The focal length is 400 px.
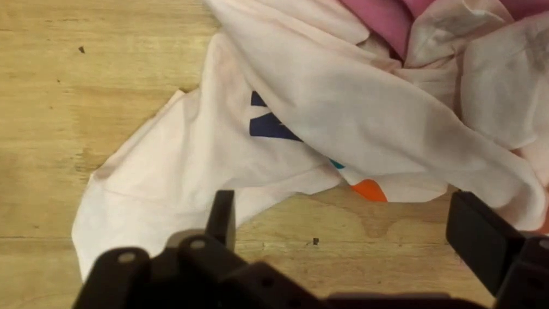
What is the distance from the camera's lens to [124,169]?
0.840 ft

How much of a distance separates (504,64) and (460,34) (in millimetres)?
25

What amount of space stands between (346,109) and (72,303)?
11.36 inches

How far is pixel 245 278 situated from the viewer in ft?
0.302

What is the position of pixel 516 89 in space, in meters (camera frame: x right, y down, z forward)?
(0.118, -0.032, 0.196)

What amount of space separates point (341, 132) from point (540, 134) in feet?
0.325

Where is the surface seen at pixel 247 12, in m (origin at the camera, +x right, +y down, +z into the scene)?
(-0.014, -0.073, 0.203)

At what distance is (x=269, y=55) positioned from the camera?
20.8cm

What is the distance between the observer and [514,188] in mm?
212

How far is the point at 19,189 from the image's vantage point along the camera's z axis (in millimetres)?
303

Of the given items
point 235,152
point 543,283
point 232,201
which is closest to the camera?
point 543,283

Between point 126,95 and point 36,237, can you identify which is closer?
point 126,95

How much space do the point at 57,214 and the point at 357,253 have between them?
237 millimetres

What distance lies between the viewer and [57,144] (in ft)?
0.947

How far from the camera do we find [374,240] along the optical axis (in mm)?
311

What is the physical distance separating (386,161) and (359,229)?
99mm

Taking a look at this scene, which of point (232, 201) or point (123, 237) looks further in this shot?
point (123, 237)

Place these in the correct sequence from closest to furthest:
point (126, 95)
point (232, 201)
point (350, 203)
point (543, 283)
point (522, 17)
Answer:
1. point (543, 283)
2. point (232, 201)
3. point (522, 17)
4. point (126, 95)
5. point (350, 203)

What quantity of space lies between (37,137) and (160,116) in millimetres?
99

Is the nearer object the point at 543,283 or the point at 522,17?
the point at 543,283

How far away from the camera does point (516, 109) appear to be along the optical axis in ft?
0.656

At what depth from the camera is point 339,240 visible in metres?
0.312

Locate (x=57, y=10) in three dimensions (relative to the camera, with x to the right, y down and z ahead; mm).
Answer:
(-140, -93, 255)
